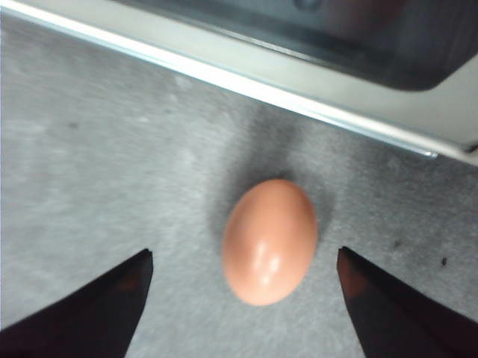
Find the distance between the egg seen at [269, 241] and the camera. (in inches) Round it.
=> 6
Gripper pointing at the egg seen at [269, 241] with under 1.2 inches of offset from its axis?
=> Yes.
